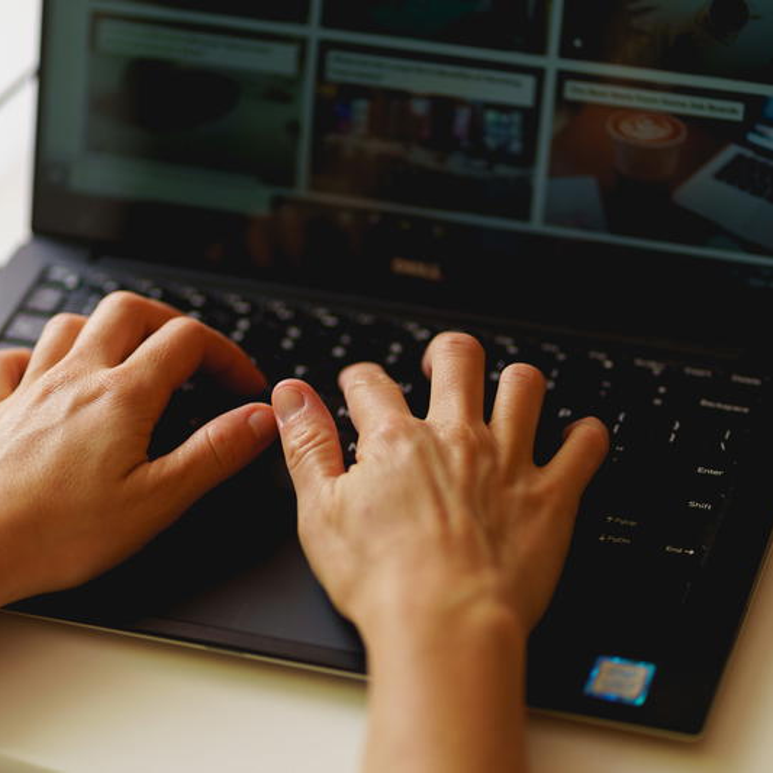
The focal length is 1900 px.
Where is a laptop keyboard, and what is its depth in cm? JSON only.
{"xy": [580, 376], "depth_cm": 68.7}
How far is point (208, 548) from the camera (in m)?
0.629
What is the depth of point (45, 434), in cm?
64.2
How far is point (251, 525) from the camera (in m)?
0.637
